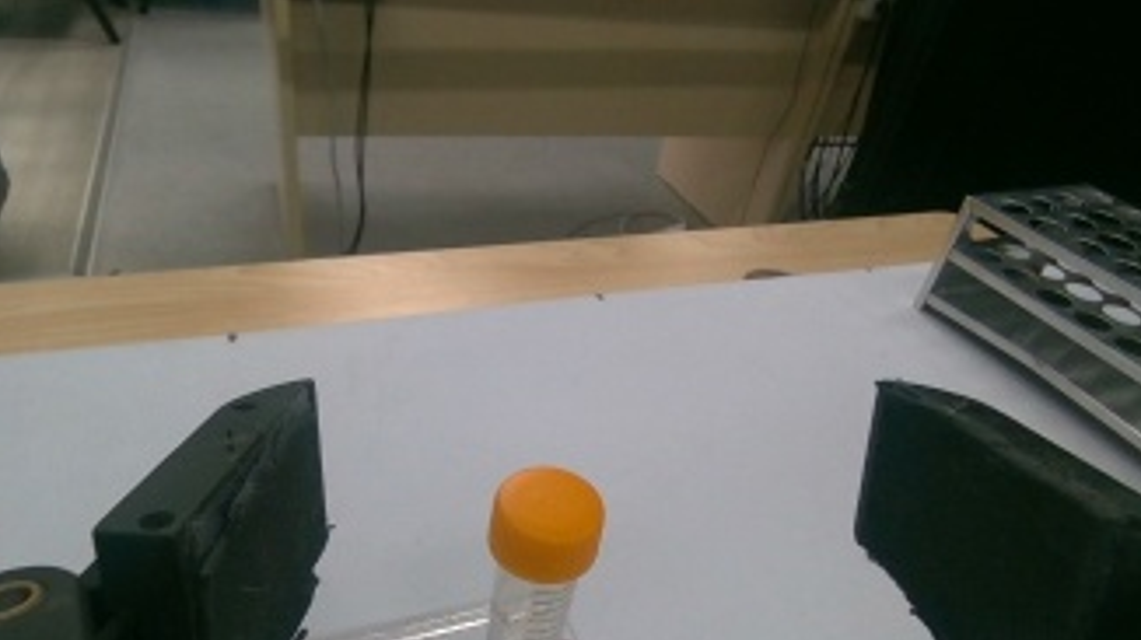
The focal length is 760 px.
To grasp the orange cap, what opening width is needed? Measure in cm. 2.0
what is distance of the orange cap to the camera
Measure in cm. 14.2
